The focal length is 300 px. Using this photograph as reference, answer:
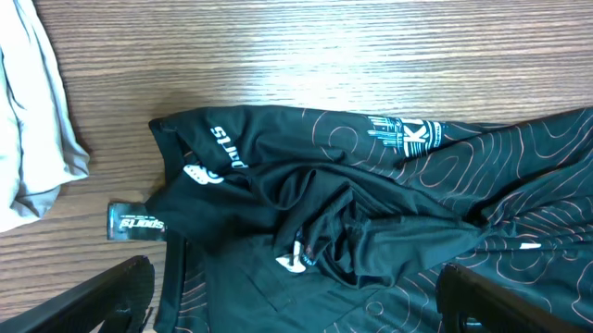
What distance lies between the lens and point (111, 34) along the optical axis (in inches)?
8.38

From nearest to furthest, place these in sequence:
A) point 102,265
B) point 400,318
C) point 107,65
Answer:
1. point 107,65
2. point 102,265
3. point 400,318

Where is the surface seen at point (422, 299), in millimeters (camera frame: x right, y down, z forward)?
(117, 124, 281)

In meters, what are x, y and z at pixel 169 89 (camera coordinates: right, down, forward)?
(-0.096, -0.059, 0.225)

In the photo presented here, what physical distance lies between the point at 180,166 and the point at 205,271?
0.300ft

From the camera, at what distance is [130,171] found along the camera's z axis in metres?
0.23

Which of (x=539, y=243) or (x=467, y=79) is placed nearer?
(x=467, y=79)

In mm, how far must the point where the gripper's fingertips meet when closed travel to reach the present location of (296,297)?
188

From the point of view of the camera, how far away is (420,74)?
9.83 inches

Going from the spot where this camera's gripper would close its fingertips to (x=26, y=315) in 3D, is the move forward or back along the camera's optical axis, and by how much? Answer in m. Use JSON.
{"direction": "back", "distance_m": 0.037}

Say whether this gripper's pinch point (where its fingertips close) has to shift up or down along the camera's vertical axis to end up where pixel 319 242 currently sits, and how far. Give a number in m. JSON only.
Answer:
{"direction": "down", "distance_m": 0.027}

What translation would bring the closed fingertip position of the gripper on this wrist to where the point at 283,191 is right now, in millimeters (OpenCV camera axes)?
(-9, -17, 120)

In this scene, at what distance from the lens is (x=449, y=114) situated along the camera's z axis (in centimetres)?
26.0

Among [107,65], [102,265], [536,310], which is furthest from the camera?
[102,265]

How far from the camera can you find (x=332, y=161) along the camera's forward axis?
0.24 metres

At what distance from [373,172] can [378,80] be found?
0.08 metres

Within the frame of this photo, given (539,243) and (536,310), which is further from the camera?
(539,243)

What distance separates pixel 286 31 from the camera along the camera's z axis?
229 millimetres

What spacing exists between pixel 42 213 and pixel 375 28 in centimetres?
27.2

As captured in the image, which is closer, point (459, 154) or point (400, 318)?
point (459, 154)

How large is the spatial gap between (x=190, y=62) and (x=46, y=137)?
10.5cm

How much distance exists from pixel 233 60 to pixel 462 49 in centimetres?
18.9

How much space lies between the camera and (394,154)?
25.5 centimetres

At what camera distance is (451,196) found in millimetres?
265

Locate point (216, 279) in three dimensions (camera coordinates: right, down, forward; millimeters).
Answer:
(-68, 94, 251)

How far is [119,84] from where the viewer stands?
0.22 meters

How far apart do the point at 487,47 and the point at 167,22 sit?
0.26 metres
